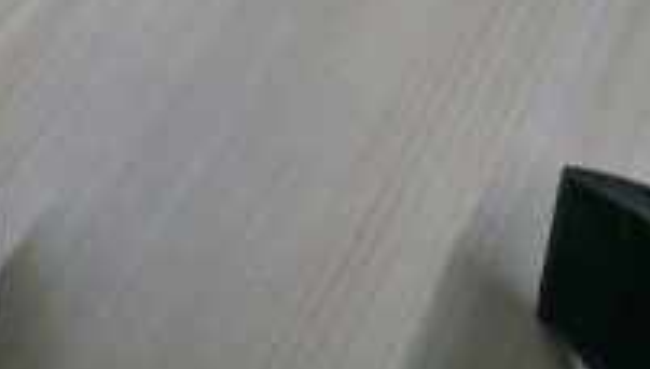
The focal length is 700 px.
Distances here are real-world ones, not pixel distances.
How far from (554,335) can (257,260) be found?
0.146 feet

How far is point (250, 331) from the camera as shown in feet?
0.335

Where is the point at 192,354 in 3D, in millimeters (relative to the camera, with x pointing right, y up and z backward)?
(-19, -24, -99)

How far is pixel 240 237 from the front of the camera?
108mm

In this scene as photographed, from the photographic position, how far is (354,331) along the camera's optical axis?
10.5 cm

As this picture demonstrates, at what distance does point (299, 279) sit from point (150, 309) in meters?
0.023

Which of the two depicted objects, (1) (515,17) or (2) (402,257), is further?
(1) (515,17)

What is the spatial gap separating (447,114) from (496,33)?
2.0 cm

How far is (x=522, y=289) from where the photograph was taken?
0.367 ft

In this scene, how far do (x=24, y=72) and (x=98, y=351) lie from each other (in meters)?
0.050

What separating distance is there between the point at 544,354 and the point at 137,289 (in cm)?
6.0

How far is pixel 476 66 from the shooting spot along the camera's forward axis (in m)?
0.128

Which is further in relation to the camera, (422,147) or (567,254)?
(422,147)

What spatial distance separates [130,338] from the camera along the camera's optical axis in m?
0.099

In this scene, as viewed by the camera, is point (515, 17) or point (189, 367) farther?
point (515, 17)

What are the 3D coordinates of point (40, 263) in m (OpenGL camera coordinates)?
(-0.043, -0.012, -0.100)

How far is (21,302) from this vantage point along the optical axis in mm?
98

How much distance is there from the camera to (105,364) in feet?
0.317

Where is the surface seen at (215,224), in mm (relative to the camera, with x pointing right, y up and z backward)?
(-17, -6, -108)

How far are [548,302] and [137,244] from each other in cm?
6.1

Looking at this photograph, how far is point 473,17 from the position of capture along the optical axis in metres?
0.132
